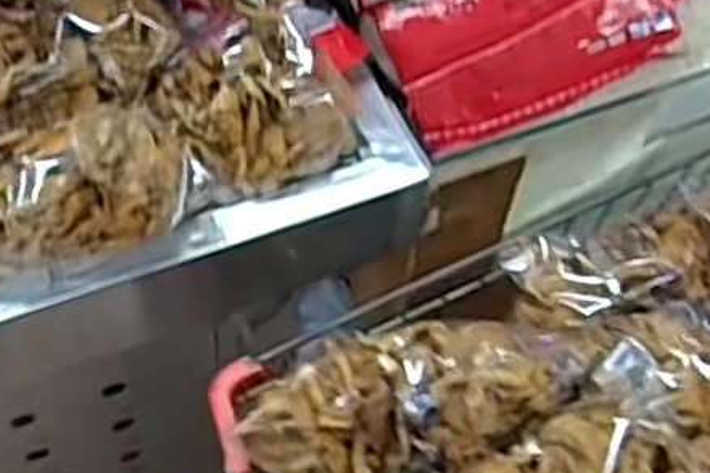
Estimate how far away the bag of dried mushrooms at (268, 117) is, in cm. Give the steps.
Endpoints: (207, 28), (307, 179)
Real size ≈ 12.9 cm
Size in the image = √((307 − 207)² + (179 − 28)²) = 181 px
Focal length ≈ 1060 px
Distance from the camera = focal length × real size ÷ size in the image = 1060 × 12.9 ÷ 181 = 75.5 cm
